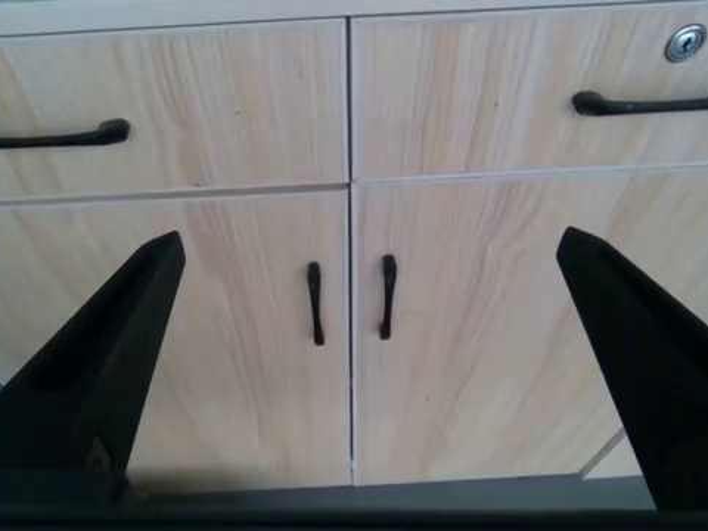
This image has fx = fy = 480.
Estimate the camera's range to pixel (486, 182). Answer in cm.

42.4

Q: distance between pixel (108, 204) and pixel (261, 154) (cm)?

13.9

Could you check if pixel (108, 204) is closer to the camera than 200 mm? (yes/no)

no

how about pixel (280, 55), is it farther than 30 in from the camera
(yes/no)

no

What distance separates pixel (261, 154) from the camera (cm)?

37.1

